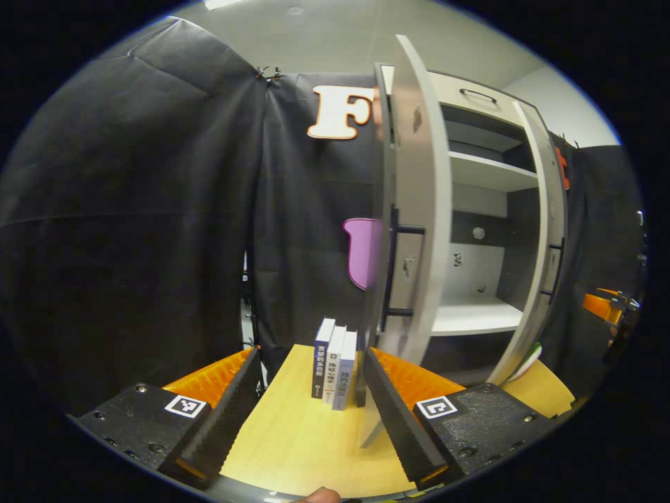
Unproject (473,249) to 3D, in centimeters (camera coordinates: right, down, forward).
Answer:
(47.5, -1.1, 65.8)

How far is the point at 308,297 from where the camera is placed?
2.653ft

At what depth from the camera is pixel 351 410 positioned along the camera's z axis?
50.9 cm

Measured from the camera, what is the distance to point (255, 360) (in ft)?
0.401

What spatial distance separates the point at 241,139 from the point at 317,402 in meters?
0.966

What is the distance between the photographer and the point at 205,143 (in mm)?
419

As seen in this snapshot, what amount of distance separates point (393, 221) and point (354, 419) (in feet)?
2.066

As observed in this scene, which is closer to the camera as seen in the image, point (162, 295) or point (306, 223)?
point (162, 295)

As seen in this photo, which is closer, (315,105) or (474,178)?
(474,178)

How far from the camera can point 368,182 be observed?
72.3cm

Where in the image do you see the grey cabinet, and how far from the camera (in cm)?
[483, 175], 49.0 cm

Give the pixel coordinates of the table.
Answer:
(287, 440)

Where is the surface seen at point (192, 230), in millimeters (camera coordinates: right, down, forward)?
(-323, -57, 431)

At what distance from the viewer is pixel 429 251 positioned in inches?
7.15

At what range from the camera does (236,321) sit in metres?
0.666

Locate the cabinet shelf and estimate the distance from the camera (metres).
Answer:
[472,318], 0.488 metres

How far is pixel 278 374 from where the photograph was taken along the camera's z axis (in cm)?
67.6

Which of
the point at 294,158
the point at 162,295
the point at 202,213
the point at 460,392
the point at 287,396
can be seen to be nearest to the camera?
the point at 460,392

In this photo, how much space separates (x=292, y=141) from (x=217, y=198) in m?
0.391

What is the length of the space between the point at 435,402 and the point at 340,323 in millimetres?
796
